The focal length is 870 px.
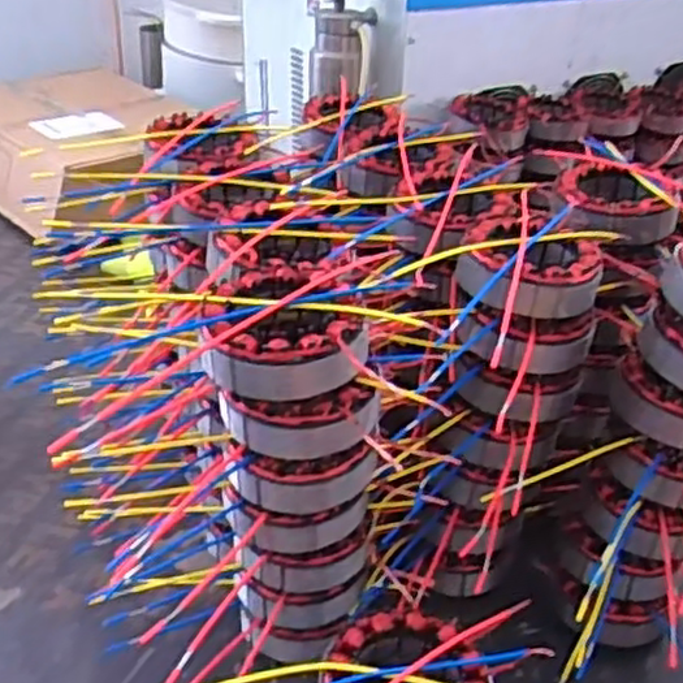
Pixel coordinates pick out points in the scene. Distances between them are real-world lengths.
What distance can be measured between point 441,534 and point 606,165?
0.966ft

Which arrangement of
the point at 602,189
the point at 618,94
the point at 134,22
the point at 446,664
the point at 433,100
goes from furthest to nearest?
the point at 134,22, the point at 618,94, the point at 433,100, the point at 602,189, the point at 446,664

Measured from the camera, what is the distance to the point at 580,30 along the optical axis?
1003mm

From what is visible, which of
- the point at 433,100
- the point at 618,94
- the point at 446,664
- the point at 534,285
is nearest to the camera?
the point at 446,664

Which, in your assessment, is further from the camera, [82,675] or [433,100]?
[433,100]

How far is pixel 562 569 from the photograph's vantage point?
591mm

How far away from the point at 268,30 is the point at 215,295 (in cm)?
75.1

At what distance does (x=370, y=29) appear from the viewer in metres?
0.934

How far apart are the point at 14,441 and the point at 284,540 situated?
377 mm

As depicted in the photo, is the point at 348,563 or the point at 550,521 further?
the point at 550,521

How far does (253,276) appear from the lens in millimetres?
481

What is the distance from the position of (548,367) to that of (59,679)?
368mm

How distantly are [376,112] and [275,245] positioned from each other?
9.57 inches

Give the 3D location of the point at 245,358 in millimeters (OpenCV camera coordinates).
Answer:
(-46, 8, 425)

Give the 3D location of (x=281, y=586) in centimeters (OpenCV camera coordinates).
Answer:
(-3.6, 14.7, 52.3)

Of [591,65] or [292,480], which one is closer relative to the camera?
[292,480]

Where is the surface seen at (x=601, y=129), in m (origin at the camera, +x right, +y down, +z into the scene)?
(0.297, -0.241, 0.984)

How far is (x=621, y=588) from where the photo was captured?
0.565 metres

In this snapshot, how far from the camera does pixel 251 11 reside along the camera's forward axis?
1140 mm

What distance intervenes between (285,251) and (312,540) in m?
0.184

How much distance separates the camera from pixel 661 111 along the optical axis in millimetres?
1017

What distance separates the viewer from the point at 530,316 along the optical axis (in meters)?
0.514

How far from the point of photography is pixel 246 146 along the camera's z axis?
2.176 feet
